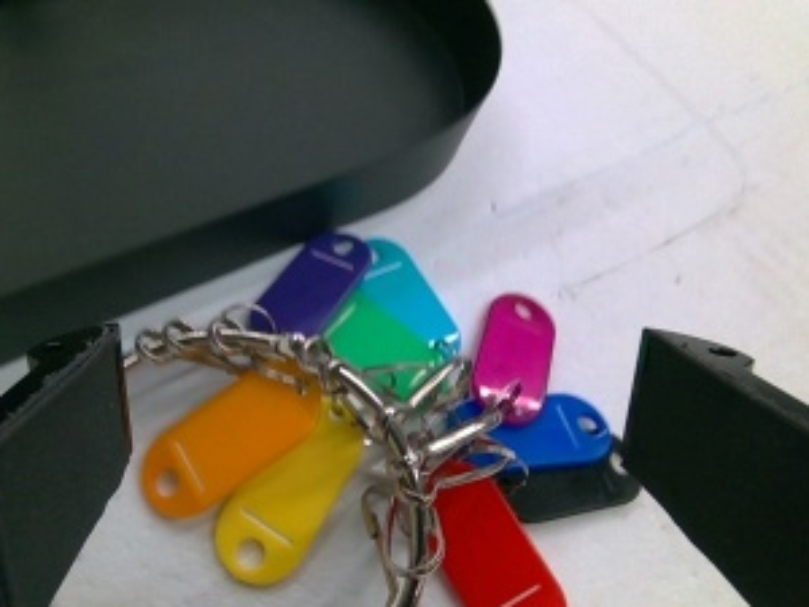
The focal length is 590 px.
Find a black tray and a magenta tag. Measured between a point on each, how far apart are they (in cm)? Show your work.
Black tray: at (25, 160), depth ≈ 17.8 cm
Magenta tag: at (519, 338), depth ≈ 17.5 cm
Offset across the image ≈ 15.9 cm
Depth offset = 17.8 − 17.5 = 0.3 cm
Distance = √(offset across the image² + depth offset²) = √(15.9² + 0.3²) = 15.9 cm
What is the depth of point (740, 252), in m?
0.22
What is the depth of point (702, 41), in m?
0.29
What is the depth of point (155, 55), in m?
0.21
